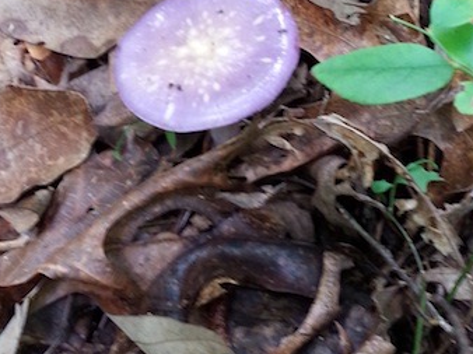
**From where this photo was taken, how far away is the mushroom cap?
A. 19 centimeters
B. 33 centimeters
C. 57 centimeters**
B

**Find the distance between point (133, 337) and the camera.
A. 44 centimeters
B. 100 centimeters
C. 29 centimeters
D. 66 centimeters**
C

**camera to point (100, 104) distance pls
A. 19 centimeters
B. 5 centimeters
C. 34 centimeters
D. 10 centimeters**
C

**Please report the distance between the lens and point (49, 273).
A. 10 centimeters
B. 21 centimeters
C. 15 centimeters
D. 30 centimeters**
D

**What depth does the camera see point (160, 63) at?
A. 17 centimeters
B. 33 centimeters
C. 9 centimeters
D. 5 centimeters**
B

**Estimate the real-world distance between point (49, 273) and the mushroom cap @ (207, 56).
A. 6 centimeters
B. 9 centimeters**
B

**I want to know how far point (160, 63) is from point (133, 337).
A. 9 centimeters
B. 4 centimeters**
A

